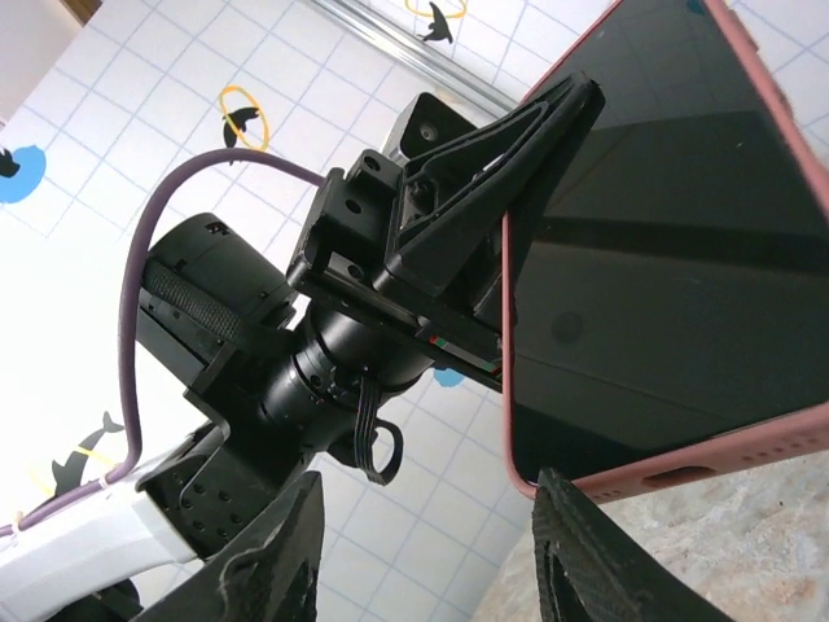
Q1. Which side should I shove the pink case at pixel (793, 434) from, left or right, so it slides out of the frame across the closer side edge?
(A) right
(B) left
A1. B

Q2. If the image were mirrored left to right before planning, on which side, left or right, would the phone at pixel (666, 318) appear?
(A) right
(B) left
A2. B

